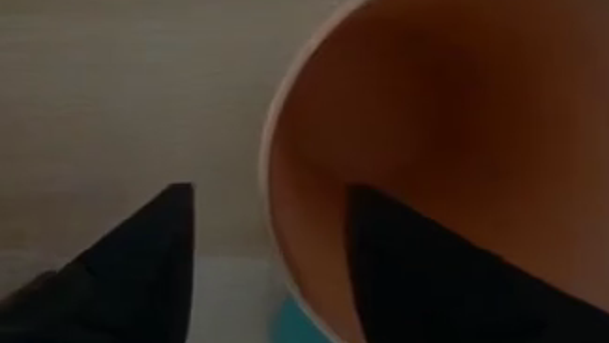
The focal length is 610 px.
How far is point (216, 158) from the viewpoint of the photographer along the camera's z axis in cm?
24.2

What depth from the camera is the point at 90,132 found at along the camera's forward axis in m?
0.24

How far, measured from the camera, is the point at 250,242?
250 mm

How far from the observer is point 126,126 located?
237 mm

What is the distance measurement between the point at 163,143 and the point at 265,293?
0.243ft

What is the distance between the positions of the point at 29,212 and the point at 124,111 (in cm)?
5.9

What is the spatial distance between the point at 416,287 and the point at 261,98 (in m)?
0.17

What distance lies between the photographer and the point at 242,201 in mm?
246

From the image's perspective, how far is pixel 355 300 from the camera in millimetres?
105

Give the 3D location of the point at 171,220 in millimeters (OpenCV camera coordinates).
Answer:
(-19, 7, 86)

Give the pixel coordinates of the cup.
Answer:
[503,126]

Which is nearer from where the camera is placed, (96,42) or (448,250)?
(448,250)

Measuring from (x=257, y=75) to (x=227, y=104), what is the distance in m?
0.02

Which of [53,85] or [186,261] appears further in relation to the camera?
[53,85]

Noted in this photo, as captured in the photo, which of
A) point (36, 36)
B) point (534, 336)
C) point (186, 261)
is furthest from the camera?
point (36, 36)

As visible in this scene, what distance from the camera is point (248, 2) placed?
231 millimetres

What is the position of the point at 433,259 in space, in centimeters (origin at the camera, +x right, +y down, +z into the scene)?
(1.6, 1.1, 7.9)

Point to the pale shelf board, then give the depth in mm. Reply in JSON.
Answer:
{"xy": [74, 107], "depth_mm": 234}

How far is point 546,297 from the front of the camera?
2.79 inches
